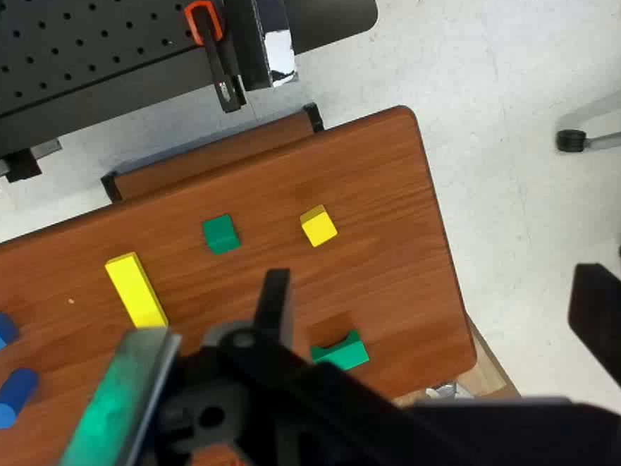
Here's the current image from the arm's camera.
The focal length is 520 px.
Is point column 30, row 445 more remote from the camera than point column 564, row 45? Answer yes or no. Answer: No
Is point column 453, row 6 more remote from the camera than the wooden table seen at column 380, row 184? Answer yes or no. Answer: Yes
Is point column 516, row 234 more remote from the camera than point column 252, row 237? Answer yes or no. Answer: Yes
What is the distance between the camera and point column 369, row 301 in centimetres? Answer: 61.1 cm
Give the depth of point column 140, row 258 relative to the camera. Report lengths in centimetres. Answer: 55.9 cm
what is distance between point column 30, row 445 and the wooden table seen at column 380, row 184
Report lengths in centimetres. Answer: 50.2 cm
